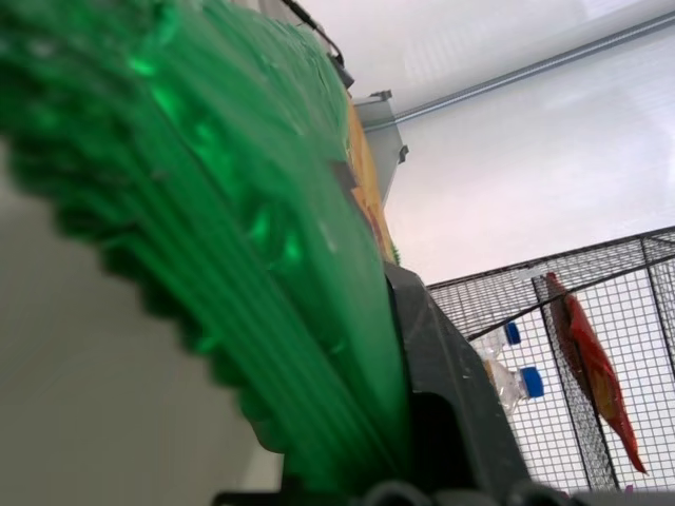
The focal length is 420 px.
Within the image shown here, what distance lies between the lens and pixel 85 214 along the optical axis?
6.8 centimetres

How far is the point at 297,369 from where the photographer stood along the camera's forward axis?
68 mm

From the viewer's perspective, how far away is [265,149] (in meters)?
0.075

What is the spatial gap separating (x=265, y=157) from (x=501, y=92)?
3.127 feet

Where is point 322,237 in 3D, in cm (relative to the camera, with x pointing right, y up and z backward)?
(-0.3, 0.3, -7.6)

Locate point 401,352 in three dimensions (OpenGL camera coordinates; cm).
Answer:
(1.1, -1.7, -7.2)

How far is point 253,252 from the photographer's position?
68 millimetres

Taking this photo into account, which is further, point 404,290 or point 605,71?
point 605,71

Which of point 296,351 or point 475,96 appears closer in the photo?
point 296,351

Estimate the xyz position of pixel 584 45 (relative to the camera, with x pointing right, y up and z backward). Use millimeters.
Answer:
(506, 428, -840)

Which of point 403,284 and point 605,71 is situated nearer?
point 403,284

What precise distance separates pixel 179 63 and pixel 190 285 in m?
0.038

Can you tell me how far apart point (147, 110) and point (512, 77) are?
3.183 feet

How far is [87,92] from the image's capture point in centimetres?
6.7

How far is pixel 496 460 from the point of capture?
0.204 ft

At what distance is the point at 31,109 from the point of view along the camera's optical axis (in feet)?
0.217

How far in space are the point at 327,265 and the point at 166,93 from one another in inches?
1.55

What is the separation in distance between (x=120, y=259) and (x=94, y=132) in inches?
0.85

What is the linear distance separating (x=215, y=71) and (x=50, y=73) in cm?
2.6

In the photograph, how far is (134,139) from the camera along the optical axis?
67mm

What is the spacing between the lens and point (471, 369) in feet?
0.229
